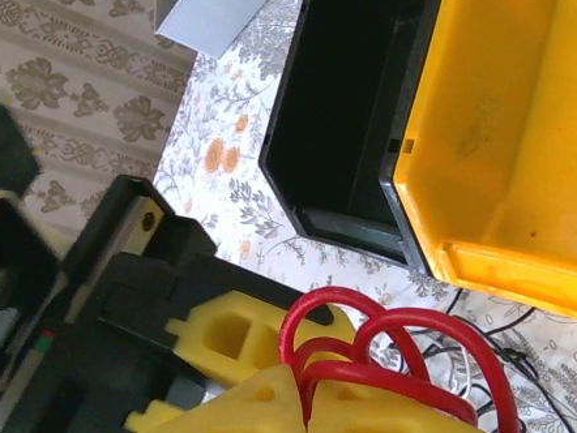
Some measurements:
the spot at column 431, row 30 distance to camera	0.231 meters
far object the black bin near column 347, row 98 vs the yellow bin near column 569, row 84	the black bin
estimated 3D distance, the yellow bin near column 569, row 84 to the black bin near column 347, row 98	0.141 meters
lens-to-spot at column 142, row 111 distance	0.724 meters
